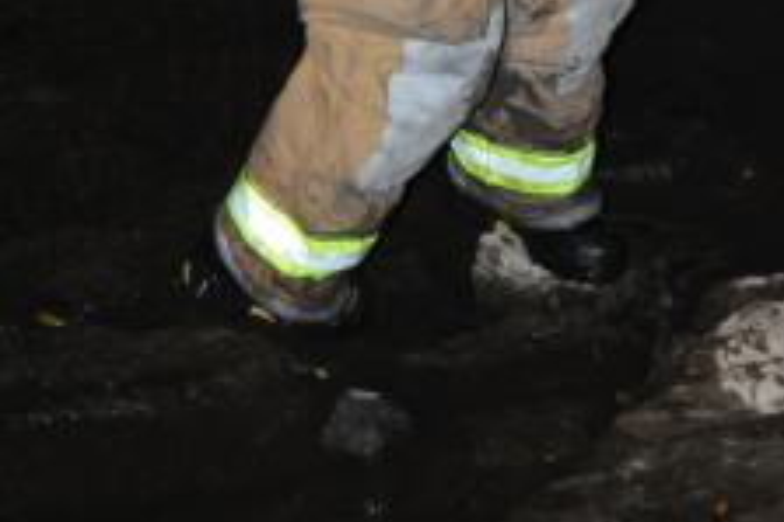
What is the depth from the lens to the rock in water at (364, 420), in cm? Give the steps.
Opposite edges: (323, 425), (409, 425)
Physical size across the view ≈ 12.9 cm
Size in the image = 409 − 323 = 86 px
Focal length ≈ 5730 px
Depth = focal length × physical size ÷ size in the image = 5730 × 12.9 ÷ 86 = 859.5 cm
